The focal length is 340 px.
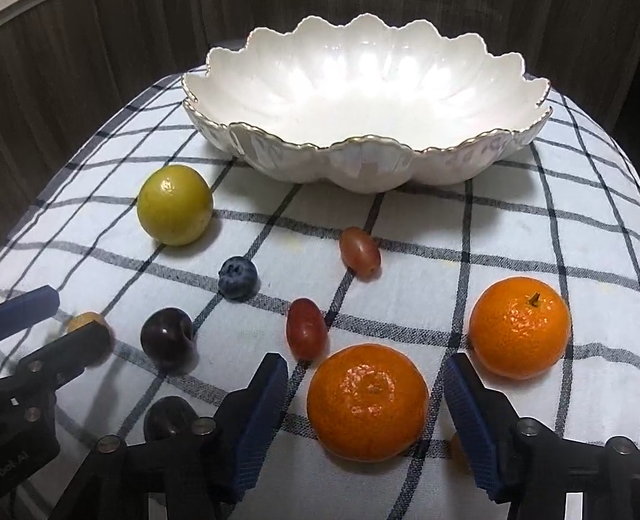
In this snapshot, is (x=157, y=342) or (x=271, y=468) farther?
(x=157, y=342)

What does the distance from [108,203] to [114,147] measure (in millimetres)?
101

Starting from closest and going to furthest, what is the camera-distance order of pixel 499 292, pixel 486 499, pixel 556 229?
pixel 486 499 < pixel 499 292 < pixel 556 229

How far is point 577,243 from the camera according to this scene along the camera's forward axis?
173 mm

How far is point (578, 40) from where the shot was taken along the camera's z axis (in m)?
0.442

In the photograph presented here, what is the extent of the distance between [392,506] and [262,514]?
0.051 metres

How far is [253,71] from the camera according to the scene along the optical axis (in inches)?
11.59

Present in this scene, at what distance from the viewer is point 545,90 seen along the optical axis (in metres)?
0.187

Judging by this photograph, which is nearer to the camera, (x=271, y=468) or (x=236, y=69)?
(x=271, y=468)

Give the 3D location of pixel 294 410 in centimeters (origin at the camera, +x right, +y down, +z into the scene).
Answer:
(-1.2, 6.3, 13.5)

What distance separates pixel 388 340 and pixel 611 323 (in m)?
0.127

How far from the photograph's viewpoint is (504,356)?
11.8cm

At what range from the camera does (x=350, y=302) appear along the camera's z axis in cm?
16.8

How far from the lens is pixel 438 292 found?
0.166 m

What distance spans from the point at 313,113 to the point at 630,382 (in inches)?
12.18

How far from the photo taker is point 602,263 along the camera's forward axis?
0.159m

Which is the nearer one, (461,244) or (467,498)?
(467,498)

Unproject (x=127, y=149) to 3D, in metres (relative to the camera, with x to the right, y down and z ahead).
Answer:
(-0.196, -0.110, 0.293)

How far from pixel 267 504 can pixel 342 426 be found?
0.170 ft

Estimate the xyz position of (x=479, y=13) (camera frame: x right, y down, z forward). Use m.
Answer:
(0.294, -0.498, 0.494)

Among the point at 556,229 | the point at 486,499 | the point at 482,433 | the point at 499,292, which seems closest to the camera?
the point at 482,433

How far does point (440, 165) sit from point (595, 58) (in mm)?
701

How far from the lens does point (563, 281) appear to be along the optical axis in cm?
15.8
